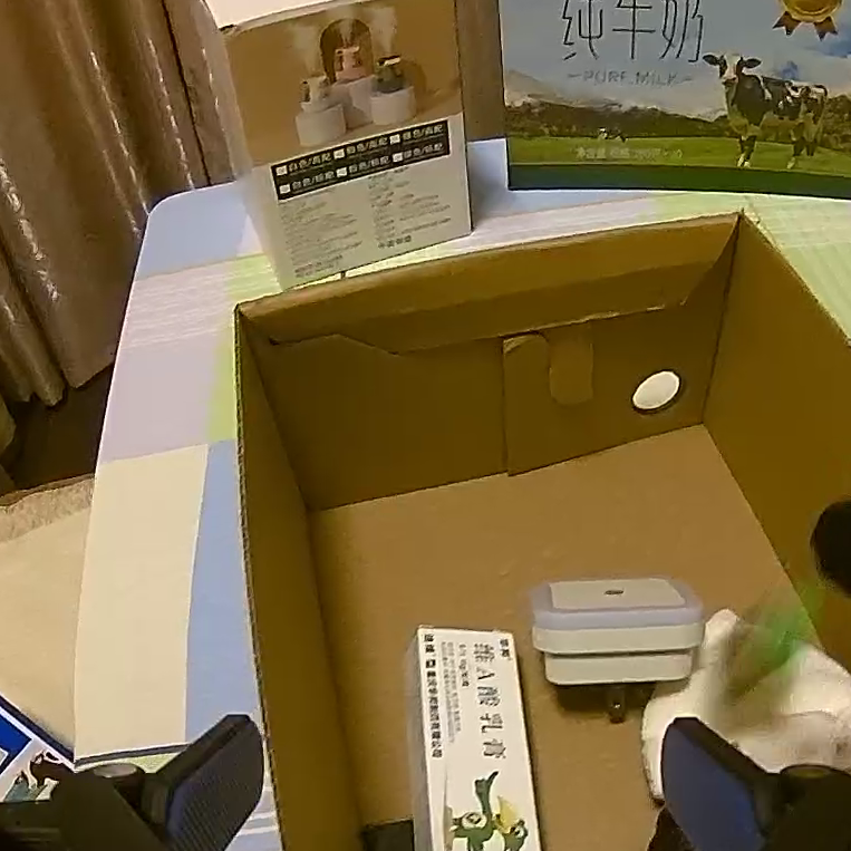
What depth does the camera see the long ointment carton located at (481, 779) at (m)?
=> 0.283 metres
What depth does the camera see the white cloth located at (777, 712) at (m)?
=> 0.273 metres
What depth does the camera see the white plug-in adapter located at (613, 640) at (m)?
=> 0.290 metres
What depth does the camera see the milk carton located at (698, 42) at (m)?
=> 0.455 metres
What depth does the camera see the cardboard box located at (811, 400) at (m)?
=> 0.304 metres
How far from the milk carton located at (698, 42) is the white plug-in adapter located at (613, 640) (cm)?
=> 40.0 centimetres
